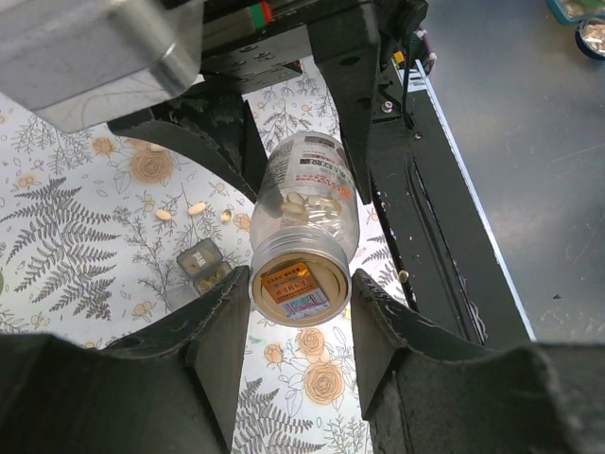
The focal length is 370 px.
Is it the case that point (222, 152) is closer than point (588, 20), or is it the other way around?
point (222, 152)

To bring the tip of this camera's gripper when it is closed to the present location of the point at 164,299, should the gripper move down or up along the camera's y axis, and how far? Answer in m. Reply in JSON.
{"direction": "down", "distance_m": 0.049}

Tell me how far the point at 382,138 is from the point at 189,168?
0.772ft

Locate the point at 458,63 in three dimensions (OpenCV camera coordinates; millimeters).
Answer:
(222, -239, 524)

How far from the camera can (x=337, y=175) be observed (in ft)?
0.57

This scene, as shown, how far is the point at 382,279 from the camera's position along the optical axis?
1.339ft

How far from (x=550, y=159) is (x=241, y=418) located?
0.51 m

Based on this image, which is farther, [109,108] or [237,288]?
[237,288]

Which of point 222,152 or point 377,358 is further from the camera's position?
point 222,152

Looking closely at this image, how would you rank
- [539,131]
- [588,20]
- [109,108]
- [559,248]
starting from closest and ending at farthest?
[109,108], [559,248], [539,131], [588,20]

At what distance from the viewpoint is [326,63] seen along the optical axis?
0.392 feet

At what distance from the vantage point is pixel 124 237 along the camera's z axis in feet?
1.22

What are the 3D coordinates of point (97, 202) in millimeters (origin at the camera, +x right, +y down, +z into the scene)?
(-213, -28, 378)

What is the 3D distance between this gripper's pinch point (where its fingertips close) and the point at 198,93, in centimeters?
9.6

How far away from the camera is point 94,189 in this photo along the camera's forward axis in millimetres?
381

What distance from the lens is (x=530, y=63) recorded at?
0.55 m

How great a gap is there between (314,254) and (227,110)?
0.336 feet

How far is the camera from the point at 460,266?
0.42 metres

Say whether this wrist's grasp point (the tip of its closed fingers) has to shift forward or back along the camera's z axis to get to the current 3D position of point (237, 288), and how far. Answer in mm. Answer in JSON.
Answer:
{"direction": "back", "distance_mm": 31}

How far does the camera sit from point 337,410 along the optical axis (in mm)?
360

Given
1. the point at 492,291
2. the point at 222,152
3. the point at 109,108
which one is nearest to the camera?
the point at 109,108

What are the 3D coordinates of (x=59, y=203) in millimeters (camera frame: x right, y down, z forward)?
(-249, -27, 371)

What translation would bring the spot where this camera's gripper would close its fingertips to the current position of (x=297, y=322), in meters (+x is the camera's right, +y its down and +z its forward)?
(-0.001, 0.018, 0.002)

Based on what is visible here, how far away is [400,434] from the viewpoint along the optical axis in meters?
0.07

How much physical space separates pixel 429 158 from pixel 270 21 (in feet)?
1.27

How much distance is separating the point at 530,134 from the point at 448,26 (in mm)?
200

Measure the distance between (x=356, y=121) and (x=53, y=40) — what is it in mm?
117
